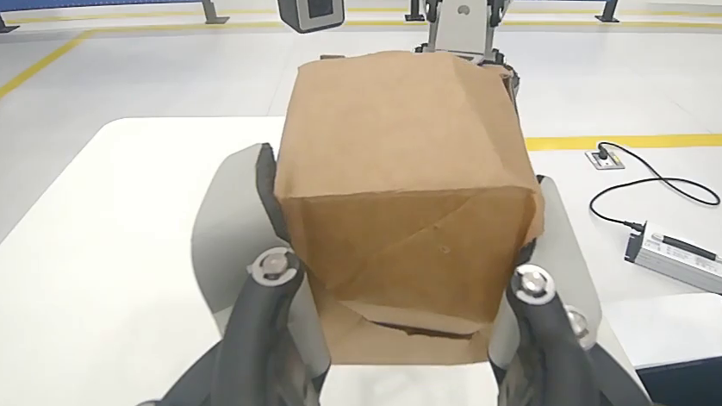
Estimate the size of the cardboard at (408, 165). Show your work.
Actual size ~ 9.5 cm
Edge pixels: (408, 53), (408, 362)
Apparent size = 362 - 53 = 309 px
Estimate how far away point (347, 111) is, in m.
0.12
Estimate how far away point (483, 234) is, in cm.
10.2
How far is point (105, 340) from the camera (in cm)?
33.4
